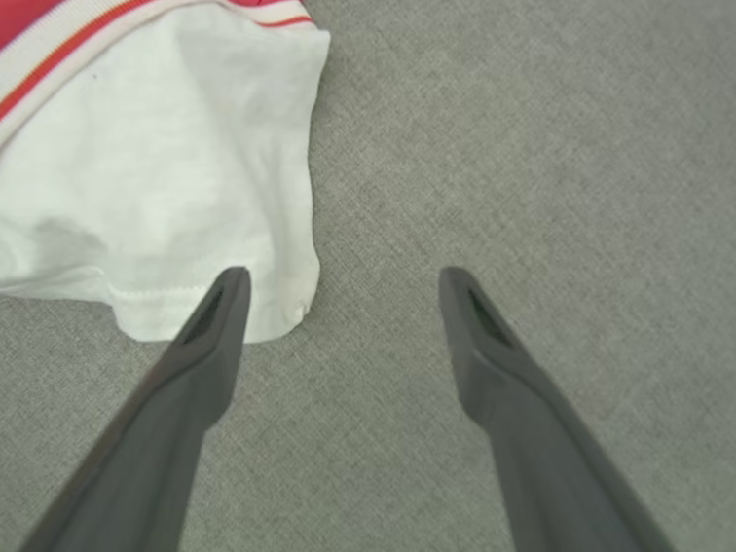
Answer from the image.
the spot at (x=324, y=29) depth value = 0.191 meters
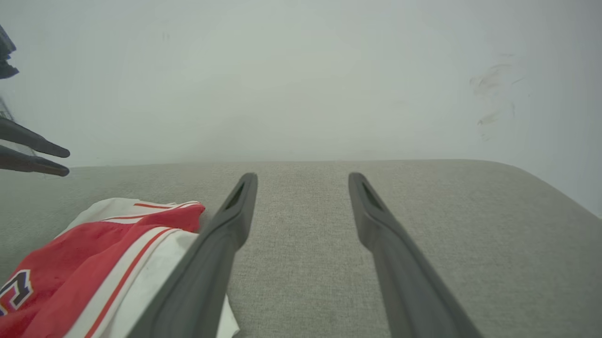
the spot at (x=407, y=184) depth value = 0.345 meters
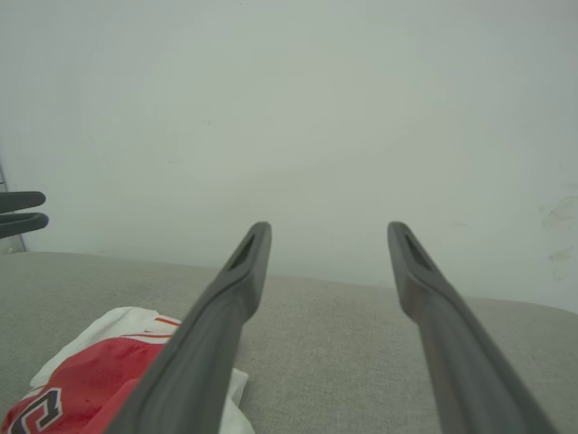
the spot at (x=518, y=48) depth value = 0.464 meters
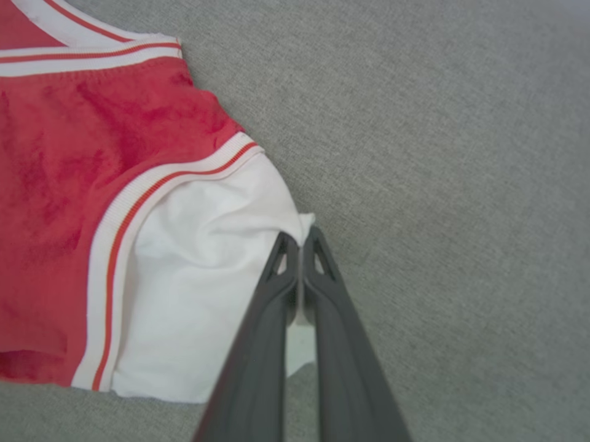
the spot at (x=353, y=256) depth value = 0.162 meters
